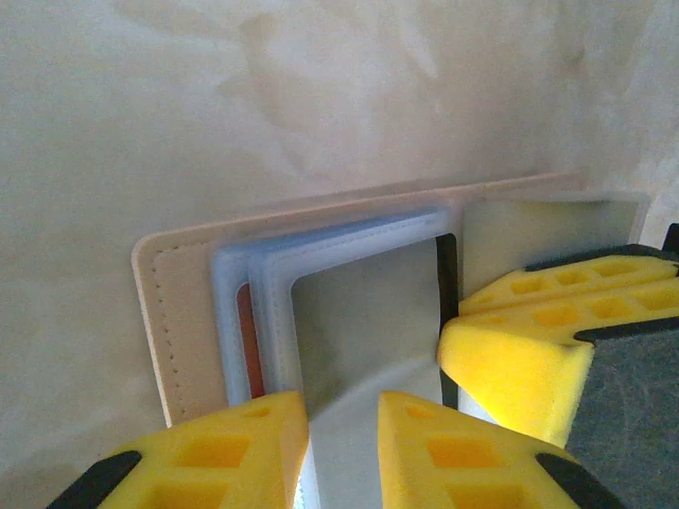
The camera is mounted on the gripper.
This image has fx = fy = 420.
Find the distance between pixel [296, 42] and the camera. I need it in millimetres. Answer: 90
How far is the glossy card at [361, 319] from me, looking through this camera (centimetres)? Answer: 10.2
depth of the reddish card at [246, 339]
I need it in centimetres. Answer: 8.8
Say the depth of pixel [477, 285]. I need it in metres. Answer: 0.137
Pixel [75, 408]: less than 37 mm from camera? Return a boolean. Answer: False
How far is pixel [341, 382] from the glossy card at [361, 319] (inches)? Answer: 0.6
